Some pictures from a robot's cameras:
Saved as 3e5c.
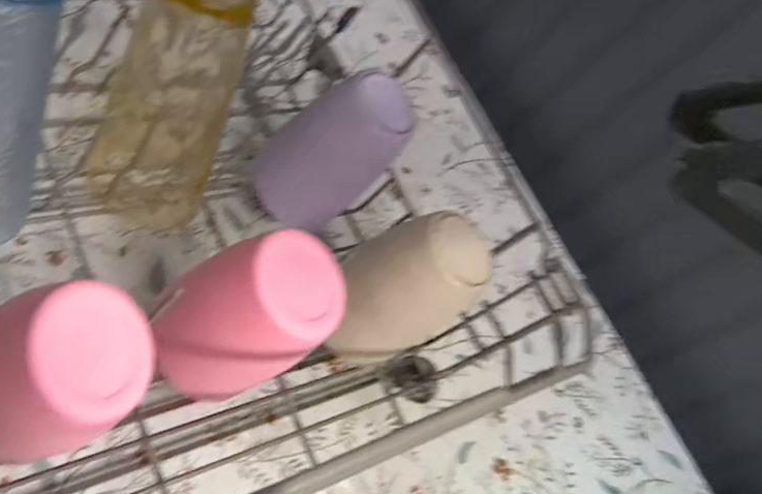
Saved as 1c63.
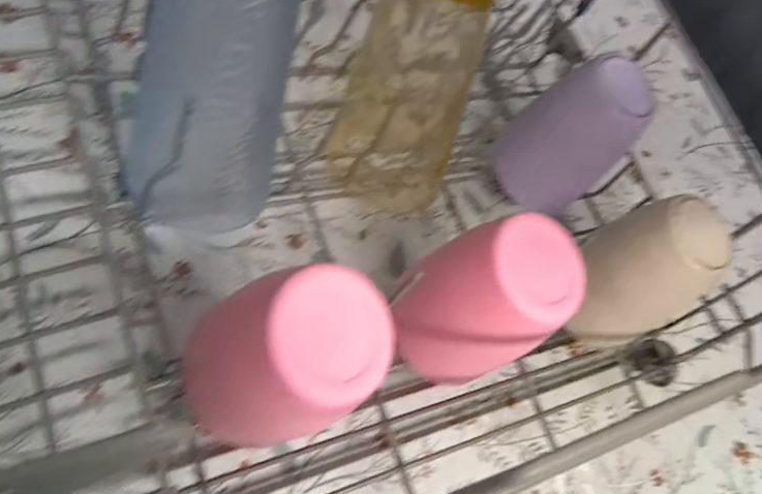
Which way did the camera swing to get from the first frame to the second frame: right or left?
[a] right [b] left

b

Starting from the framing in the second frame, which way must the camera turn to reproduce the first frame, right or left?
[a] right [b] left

a

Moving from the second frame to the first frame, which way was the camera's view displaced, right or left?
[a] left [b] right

b

